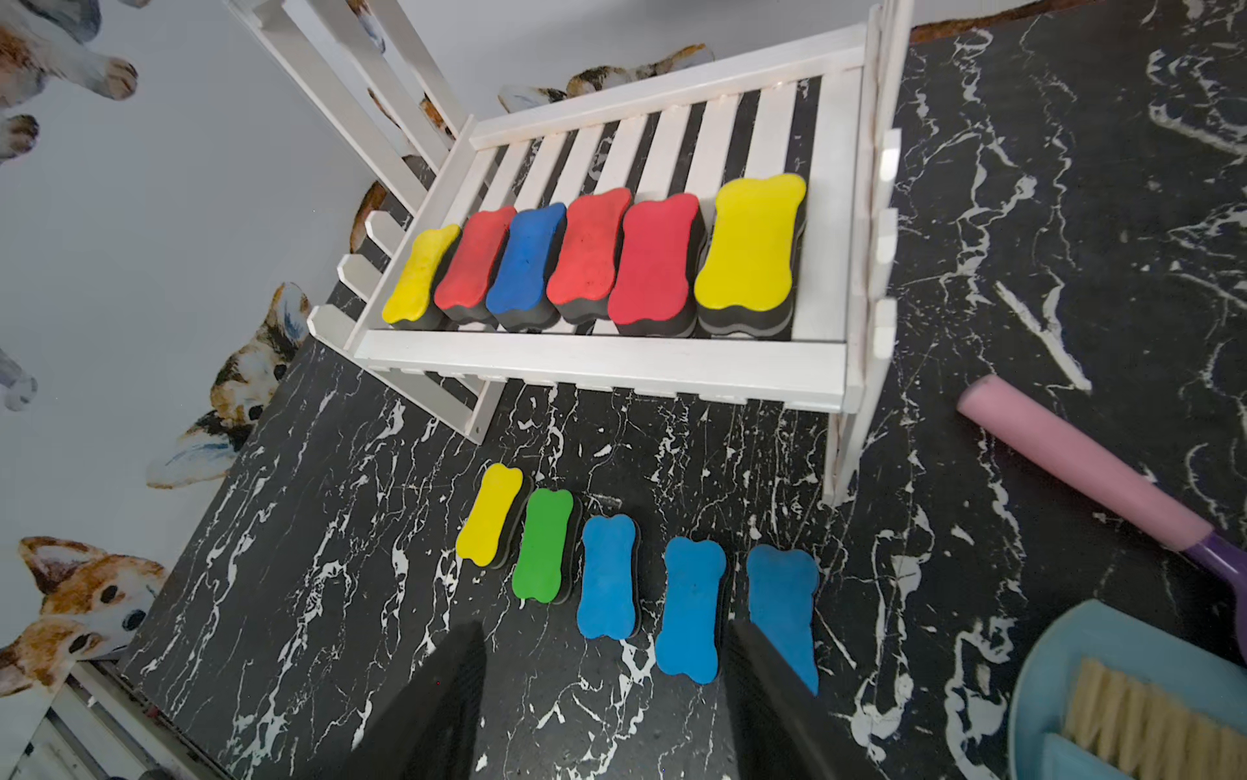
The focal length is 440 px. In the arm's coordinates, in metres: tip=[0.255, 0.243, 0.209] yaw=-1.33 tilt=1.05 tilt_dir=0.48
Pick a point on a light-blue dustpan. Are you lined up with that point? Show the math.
Light-blue dustpan: at (1059, 675)
Going straight down, the gripper lands at: (744, 668)
Offset right in the image ≈ 0.140 m
Offset up in the image ≈ -0.001 m
Image right, in the arm's axes = (cos(yaw), sin(yaw)) = (cos(-1.33), sin(-1.33)) = (0.238, -0.971)
Image up, in the arm's axes = (-sin(yaw), cos(yaw)) = (0.971, 0.238)
Move = offset right × image right + offset up × image up = 0.140 × (0.238, -0.971) + (-0.001) × (0.971, 0.238) = (0.032, -0.136) m
Target = tip + move = (0.255, 0.243) + (0.032, -0.136) = (0.287, 0.107) m
Length of the move = √(0.032² + (-0.136)²) = 0.140 m
Lined up (within 0.02 m)? 0.140 ≥ 0.02, so no
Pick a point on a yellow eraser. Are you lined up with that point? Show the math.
Yellow eraser: at (489, 524)
Going straight down, the gripper lands at: (744, 668)
Offset right in the image ≈ -0.174 m
Offset up in the image ≈ 0.087 m
Image right, in the arm's axes = (cos(yaw), sin(yaw)) = (cos(-1.33), sin(-1.33)) = (0.238, -0.971)
Image up, in the arm's axes = (-sin(yaw), cos(yaw)) = (0.971, 0.238)
Move = offset right × image right + offset up × image up = -0.174 × (0.238, -0.971) + 0.087 × (0.971, 0.238) = (0.043, 0.190) m
Target = tip + move = (0.255, 0.243) + (0.043, 0.190) = (0.298, 0.433) m
Length of the move = √(0.043² + 0.190²) = 0.195 m
Lined up (within 0.02 m)? 0.195 ≥ 0.02, so no
